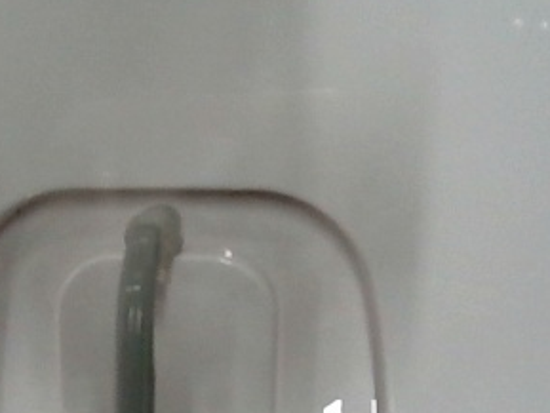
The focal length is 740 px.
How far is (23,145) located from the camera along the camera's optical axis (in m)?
0.209

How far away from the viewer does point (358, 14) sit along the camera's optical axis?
219 millimetres

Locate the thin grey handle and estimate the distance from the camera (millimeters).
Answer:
(139, 364), 154 millimeters

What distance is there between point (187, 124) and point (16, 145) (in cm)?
5.0

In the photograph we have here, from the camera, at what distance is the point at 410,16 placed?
0.218m

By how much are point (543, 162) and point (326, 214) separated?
0.069m

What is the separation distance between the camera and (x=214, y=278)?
23.0 cm

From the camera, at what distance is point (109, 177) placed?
212 mm

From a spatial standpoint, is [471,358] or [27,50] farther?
[471,358]

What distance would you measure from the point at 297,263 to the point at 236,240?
0.066ft

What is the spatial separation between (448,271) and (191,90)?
9.6 centimetres

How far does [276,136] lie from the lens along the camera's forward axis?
21.8 cm

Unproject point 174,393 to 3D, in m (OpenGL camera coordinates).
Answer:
(-0.033, -0.060, -0.232)

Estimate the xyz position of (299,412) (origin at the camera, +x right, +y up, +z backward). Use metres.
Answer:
(0.008, -0.065, -0.233)

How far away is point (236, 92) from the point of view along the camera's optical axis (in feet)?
0.711

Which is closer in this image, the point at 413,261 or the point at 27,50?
the point at 27,50

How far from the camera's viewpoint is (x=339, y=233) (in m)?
0.229
